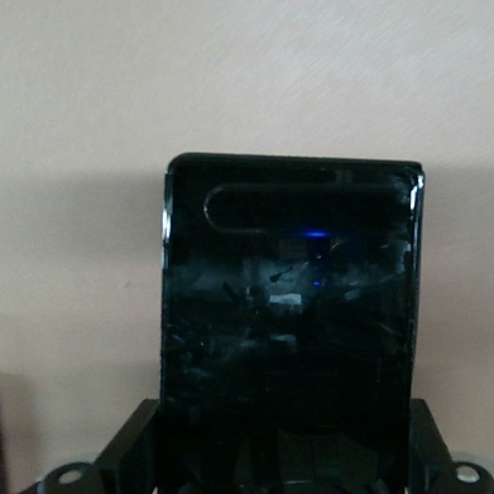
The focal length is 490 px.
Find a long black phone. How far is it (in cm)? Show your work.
Location: (291, 253)
Edges: (162, 340), (414, 349)
Size in pixels = sqrt((414 - 162)**2 + (349 - 340)**2) = 252 px
Physical size ~ 6.7 cm
Distance from the camera = focal length * physical size / size in pixels = 490 * 6.7 / 252 = 13.0 cm
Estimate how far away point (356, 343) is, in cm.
13.0
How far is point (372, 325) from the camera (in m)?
0.130
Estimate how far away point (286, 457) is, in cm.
13.1
